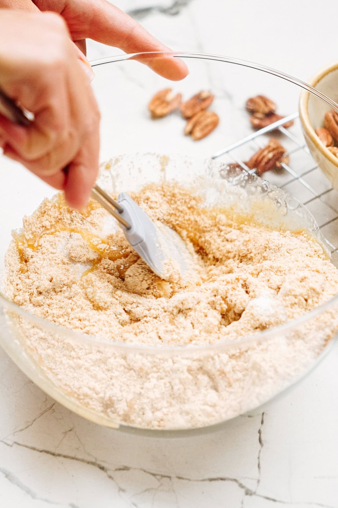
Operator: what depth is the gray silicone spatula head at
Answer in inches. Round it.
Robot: That's 18 in.
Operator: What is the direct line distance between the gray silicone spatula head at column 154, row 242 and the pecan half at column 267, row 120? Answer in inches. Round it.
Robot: Looks like 5 in.
